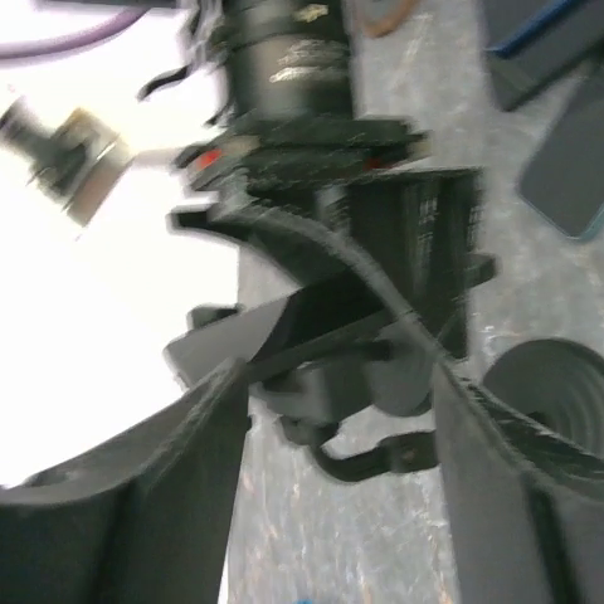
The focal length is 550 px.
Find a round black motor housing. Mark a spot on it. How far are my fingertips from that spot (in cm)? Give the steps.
Where the fingertips would meet: pixel (343, 371), depth ≈ 14.9 cm
Round black motor housing: pixel (288, 37), depth ≈ 20.4 cm
Forward = object depth - fingertip depth = 20.4 - 14.9 = 5.5 cm
Right of the fingertips ≈ -2.1 cm
Down from the fingertips ≈ -11.9 cm
Total distance = √(forward² + right² + down²) = √(5.5² + (-2.1)² + (-11.9)²) = 13.3 cm
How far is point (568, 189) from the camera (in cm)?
35.2
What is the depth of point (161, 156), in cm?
20.7
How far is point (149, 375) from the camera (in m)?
0.67
